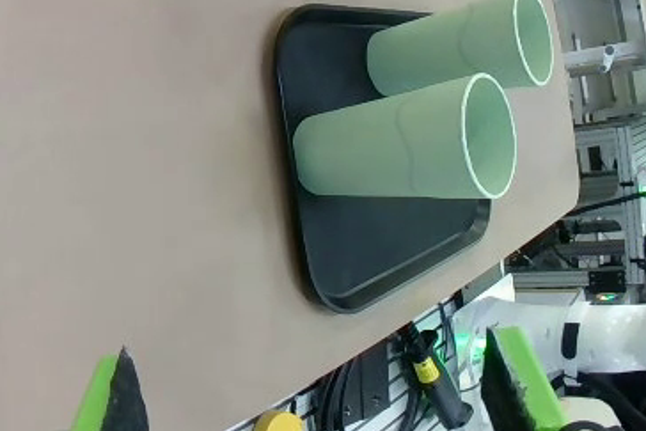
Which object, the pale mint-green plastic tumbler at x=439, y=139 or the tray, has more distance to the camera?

the tray

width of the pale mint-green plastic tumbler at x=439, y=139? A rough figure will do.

approximately 7 centimeters

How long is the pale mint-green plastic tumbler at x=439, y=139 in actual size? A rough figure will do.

approximately 17 centimeters

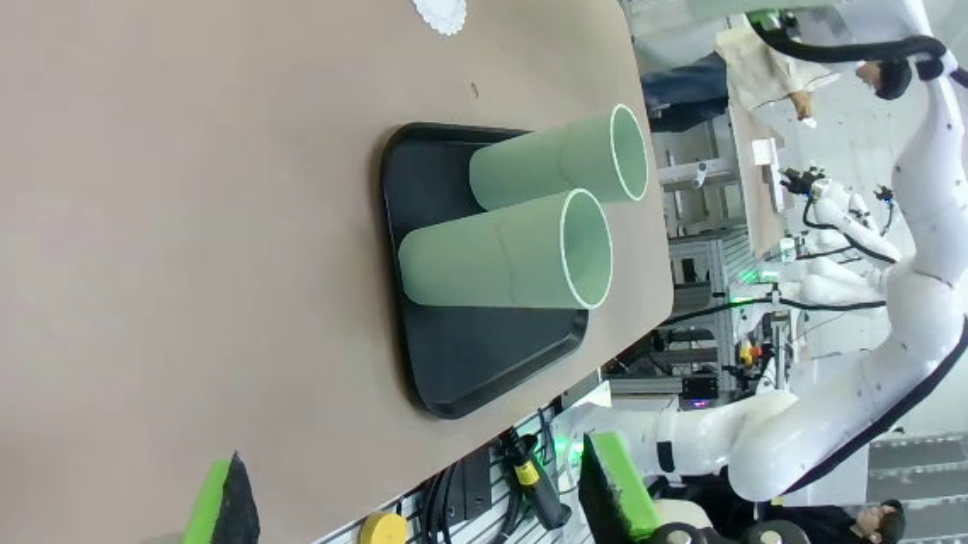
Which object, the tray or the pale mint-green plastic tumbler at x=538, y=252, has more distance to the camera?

the tray

